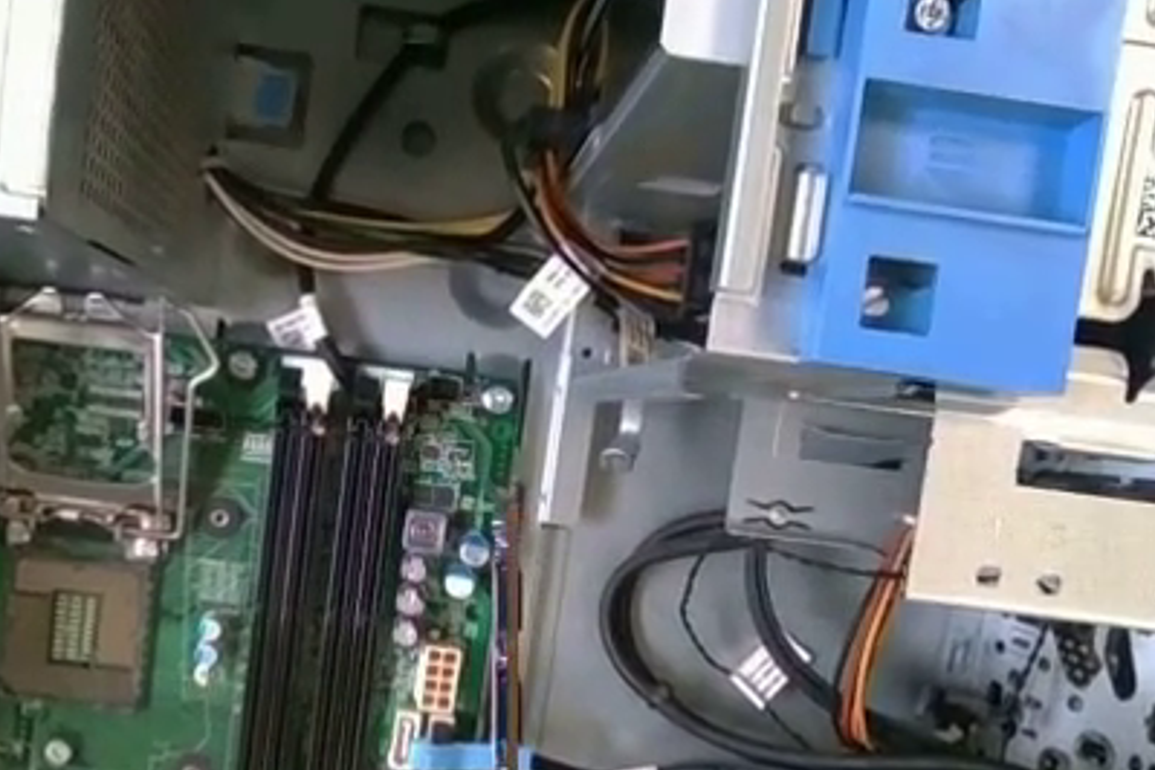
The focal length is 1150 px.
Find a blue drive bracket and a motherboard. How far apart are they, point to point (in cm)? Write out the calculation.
Blue drive bracket: pixel (962, 27), depth ≈ 16.9 cm
Motherboard: pixel (94, 658), depth ≈ 32.5 cm
Difference in the image plane ≈ 20.8 cm
Depth difference = 32.5 - 16.9 = 15.6 cm
Distance = √(difference in the image plane² + depth difference²) = √(20.8² + 15.6²) = 26.0 cm
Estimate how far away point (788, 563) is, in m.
0.34
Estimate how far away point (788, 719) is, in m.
0.34
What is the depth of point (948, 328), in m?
0.17
